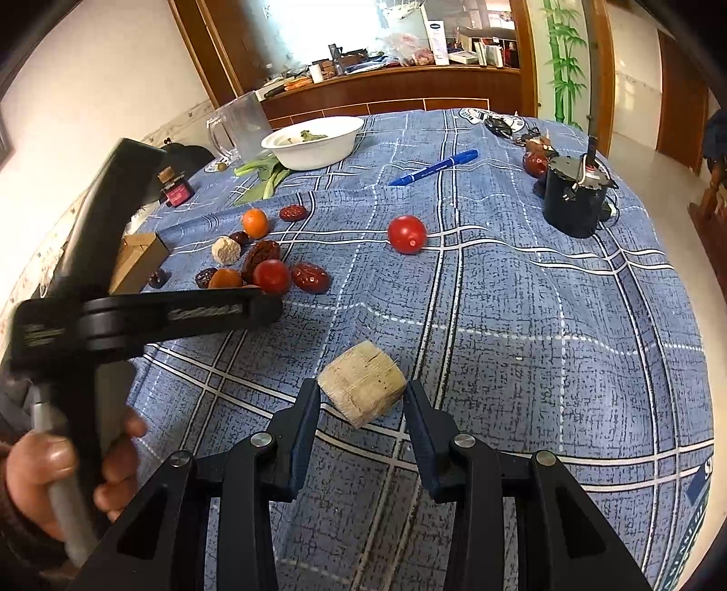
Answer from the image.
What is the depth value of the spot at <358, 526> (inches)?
4.3 inches, roughly.
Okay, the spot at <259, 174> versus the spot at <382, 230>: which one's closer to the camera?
Looks like the spot at <382, 230>.
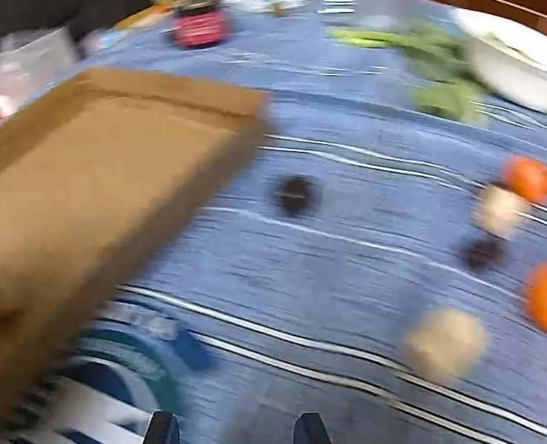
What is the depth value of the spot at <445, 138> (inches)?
12.1 inches, roughly.
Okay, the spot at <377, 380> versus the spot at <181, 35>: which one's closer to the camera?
Looks like the spot at <377, 380>.
